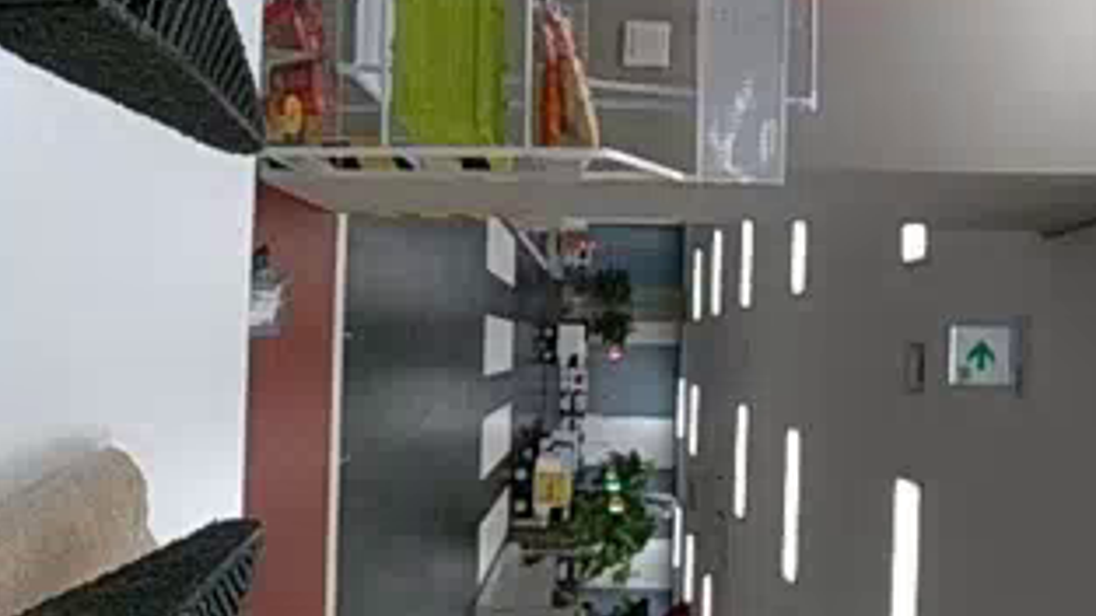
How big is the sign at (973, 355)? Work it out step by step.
Real size ≈ 25.3 cm
Edge pixels: (950, 355), (1017, 355)
Apparent size = 1017 − 950 = 67 px
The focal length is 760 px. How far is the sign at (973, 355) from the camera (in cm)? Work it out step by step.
Distance = focal length × real size / apparent size = 760 × 25.3 / 67 = 287.0 cm
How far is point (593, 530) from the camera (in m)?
8.952
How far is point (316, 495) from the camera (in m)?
2.941
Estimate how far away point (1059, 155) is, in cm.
201.2
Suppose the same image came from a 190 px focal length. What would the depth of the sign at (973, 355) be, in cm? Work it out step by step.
Distance = focal length × real size / apparent size = 190 × 25.3 / 67 = 71.7 cm
